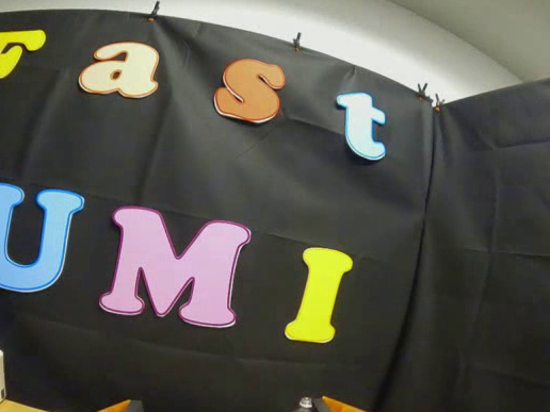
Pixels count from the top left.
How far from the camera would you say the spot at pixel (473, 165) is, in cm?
107.5 cm
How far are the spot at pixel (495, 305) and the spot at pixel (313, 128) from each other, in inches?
32.0 in
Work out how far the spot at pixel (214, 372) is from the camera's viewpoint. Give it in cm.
79.5 cm
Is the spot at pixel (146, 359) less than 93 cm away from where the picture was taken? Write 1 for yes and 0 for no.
1
